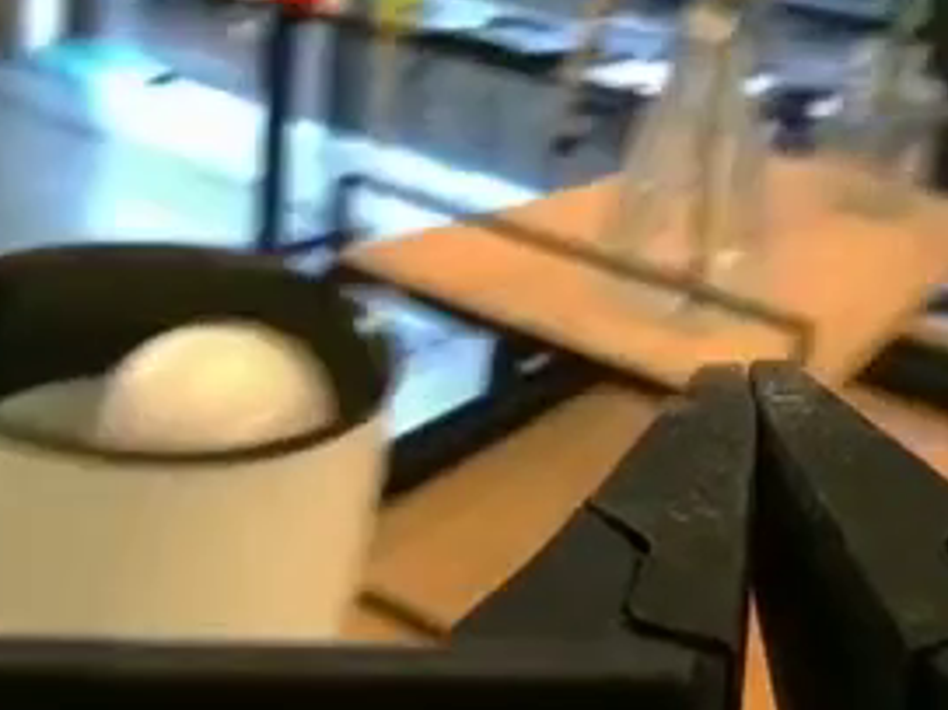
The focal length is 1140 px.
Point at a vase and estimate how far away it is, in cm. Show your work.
Position in the image: (879, 134)
Edges: (831, 116), (934, 137)
Size in the image = √((934 − 831)² + (137 − 116)²) = 105 px
Actual size ≈ 6.2 cm
Depth = focal length × actual size / size in the image = 1140 × 6.2 / 105 = 67.3 cm
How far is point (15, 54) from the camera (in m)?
4.28
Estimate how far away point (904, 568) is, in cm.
6.6
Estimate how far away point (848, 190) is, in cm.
68.8
